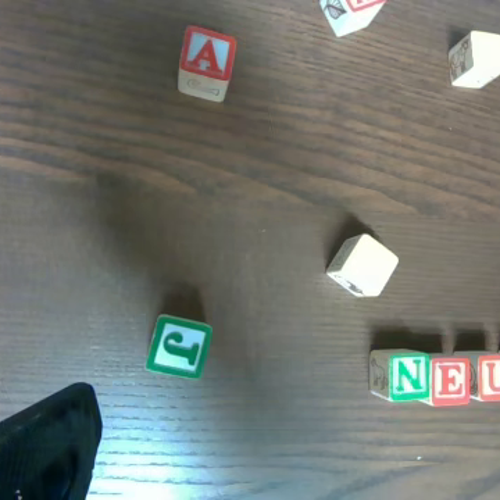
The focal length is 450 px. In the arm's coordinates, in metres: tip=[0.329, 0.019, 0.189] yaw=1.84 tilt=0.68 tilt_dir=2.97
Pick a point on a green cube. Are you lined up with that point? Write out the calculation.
Green cube: at (181, 339)
Going straight down, the gripper lands at: (209, 348)
Offset right in the picture ≈ -0.019 m
Offset up in the picture ≈ 0.007 m
Picture right, in the arm's axes = (cos(yaw), sin(yaw)) = (cos(1.84), sin(1.84)) = (-0.266, 0.964)
Picture up, in the arm's axes = (-sin(yaw), cos(yaw)) = (-0.964, -0.266)
Move = offset right · picture right + offset up · picture up = -0.019 · (-0.266, 0.964) + 0.007 · (-0.964, -0.266) = (-0.002, -0.020) m
Goal = tip + move = (0.329, 0.019) + (-0.002, -0.020) = (0.327, -0.001) m
Distance to move = √((-0.002)² + (-0.020)²) = 0.02010 m
Lined up (within 0.02 m)? 0.02010 ≥ 0.02, so no
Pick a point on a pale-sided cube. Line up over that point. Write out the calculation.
Pale-sided cube: at (477, 56)
Going straight down, the gripper lands at: (209, 348)
Offset right in the picture ≈ 0.181 m
Offset up in the picture ≈ 0.213 m
Picture right, in the arm's axes = (cos(yaw), sin(yaw)) = (cos(1.84), sin(1.84)) = (-0.266, 0.964)
Picture up, in the arm's axes = (-sin(yaw), cos(yaw)) = (-0.964, -0.266)
Move = offset right · picture right + offset up · picture up = 0.181 · (-0.266, 0.964) + 0.213 · (-0.964, -0.266) = (-0.253, 0.118) m
Goal = tip + move = (0.329, 0.019) + (-0.253, 0.118) = (0.076, 0.137) m
Distance to move = √((-0.253)² + 0.118²) = 0.279 m
Lined up before the move (within 0.02 m)? 0.279 ≥ 0.02, so no
